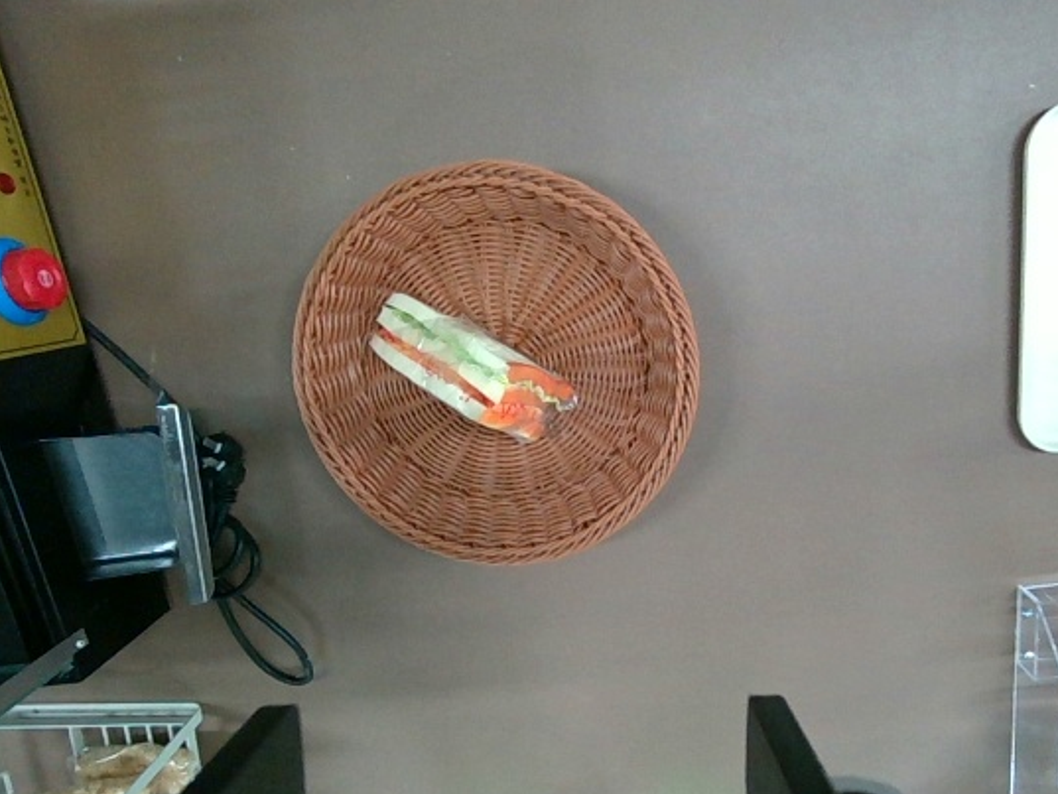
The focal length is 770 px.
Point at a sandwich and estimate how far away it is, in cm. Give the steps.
Pixel: (471, 365)
Opposite edges: (448, 405), (489, 338)
Apparent size = √((489 − 448)² + (405 − 338)²) = 79 px
Actual size ≈ 5.3 cm
Distance = focal length × actual size / apparent size = 770 × 5.3 / 79 = 51.7 cm
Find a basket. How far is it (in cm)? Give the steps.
Pixel: (619, 460)
Opposite edges: (292, 362), (698, 362)
Apparent size = 698 − 292 = 406 px
Actual size ≈ 29.4 cm
Distance = focal length × actual size / apparent size = 770 × 29.4 / 406 = 55.8 cm
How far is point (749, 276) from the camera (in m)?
0.59
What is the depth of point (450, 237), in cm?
56.8
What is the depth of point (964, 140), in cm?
56.4
